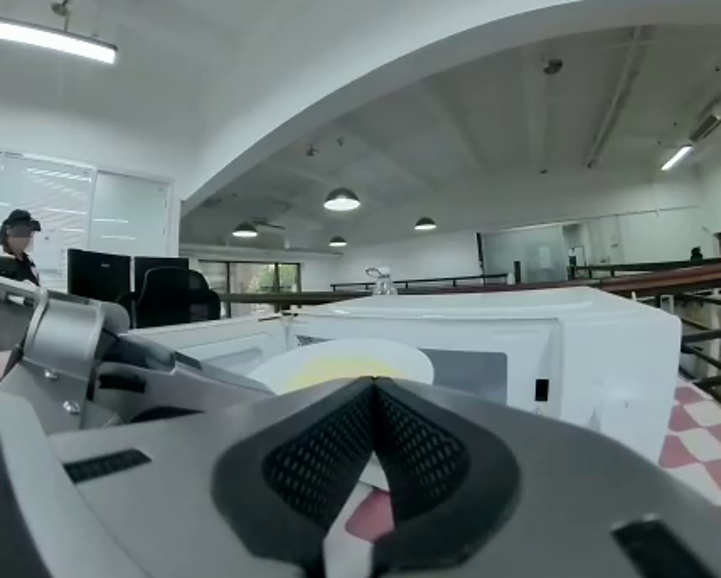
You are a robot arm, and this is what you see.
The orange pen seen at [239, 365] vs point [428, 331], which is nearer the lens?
Not visible.
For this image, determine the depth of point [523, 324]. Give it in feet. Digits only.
0.7
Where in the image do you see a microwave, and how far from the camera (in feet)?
[512, 337], 0.7 ft
